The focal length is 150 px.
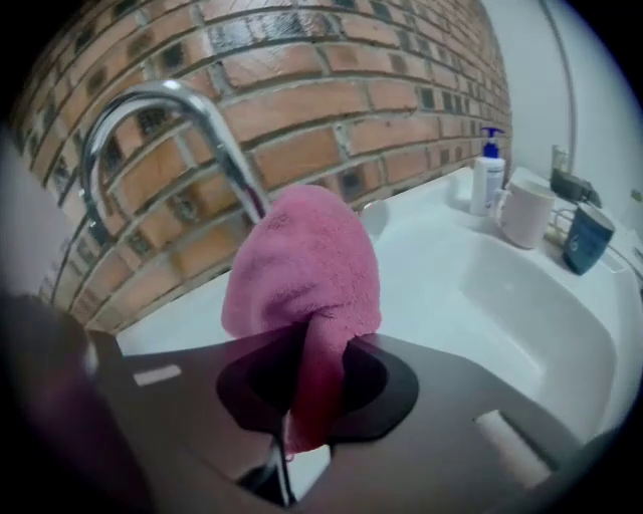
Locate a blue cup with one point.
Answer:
[586, 235]

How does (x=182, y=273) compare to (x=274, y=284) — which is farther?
(x=182, y=273)

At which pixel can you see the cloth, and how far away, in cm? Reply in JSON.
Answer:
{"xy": [301, 266], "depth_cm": 8.4}

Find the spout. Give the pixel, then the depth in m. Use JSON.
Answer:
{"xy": [222, 143], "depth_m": 0.083}

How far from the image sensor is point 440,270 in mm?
166

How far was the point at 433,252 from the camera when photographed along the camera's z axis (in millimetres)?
187

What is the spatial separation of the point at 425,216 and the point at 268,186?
9.92 inches

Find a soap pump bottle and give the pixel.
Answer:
(486, 170)

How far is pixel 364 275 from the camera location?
0.086 meters

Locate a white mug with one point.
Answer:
(524,212)

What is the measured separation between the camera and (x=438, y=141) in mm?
224

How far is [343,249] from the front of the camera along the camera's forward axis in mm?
86

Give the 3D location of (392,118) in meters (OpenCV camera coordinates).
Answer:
(0.109, -0.211, 0.178)

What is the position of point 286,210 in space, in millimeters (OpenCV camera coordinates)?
(-21, -26, 87)

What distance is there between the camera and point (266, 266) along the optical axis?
0.090m

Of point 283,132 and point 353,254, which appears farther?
point 283,132

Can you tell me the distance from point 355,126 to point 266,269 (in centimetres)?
21.6

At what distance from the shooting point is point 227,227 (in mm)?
180

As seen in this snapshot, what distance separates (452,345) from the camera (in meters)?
0.108

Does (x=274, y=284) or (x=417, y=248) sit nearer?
(x=274, y=284)

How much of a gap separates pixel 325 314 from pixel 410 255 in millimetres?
167

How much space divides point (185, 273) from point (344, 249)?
0.798 feet
